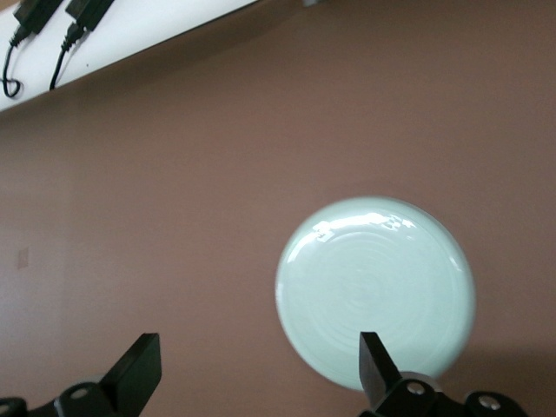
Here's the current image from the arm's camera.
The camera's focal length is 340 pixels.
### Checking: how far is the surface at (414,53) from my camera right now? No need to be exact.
Roughly 35cm.

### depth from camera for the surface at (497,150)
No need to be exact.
The camera is 30cm from the surface at (497,150).

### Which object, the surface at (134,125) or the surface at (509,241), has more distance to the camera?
the surface at (134,125)

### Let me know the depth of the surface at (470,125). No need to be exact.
Depth: 31cm.

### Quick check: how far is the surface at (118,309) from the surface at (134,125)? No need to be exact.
Roughly 25cm.

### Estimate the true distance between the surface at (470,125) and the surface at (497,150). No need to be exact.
Straight line: 3cm.

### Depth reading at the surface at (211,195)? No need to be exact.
Close to 40cm.

